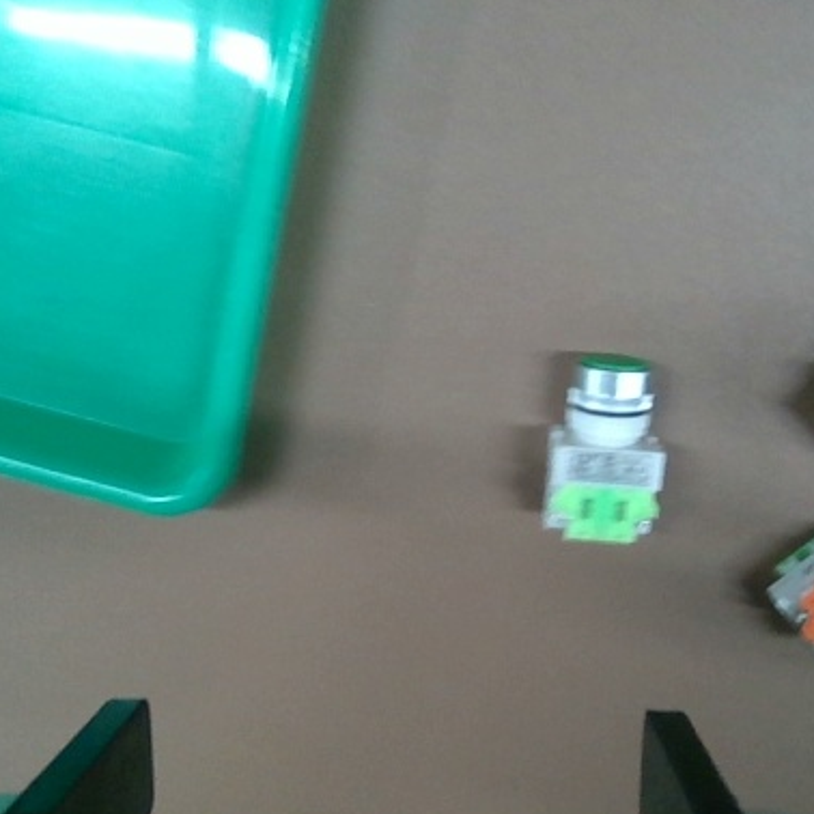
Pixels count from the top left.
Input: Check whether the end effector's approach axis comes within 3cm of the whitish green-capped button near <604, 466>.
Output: no
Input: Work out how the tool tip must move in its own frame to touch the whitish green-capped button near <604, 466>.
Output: right by 6.2cm, up by 4.3cm, forward by 12.4cm
